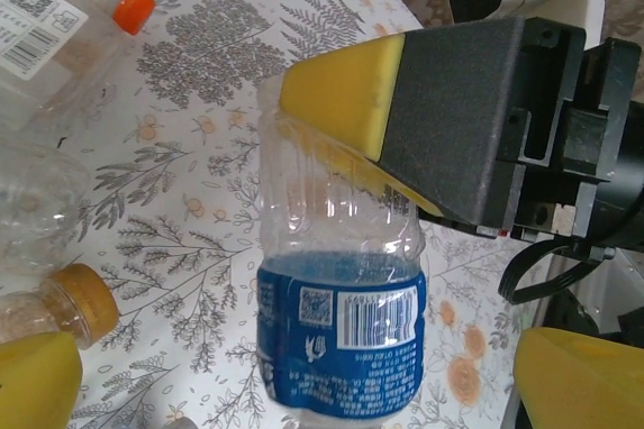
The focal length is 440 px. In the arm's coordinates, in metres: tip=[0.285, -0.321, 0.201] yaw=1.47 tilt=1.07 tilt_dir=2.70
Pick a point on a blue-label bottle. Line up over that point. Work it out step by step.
Blue-label bottle: pixel (341, 347)
Spot straight below the gripper: (115, 403)
Offset right in the picture ≈ 0.026 m
Offset up in the picture ≈ 0.007 m
Picture right, in the arm's axes = (cos(yaw), sin(yaw)) = (cos(1.47), sin(1.47)) = (0.101, 0.995)
Picture up, in the arm's axes = (-sin(yaw), cos(yaw)) = (-0.995, 0.101)
Move = offset right * picture right + offset up * picture up = 0.026 * (0.101, 0.995) + 0.007 * (-0.995, 0.101) = (-0.004, 0.027) m
Target = tip + move = (0.285, -0.321) + (-0.004, 0.027) = (0.281, -0.294) m
Distance to move = sqrt((-0.004)^2 + 0.027^2) = 0.027 m
Lined up already (within 0.02 m)? 0.027 >= 0.02, so no
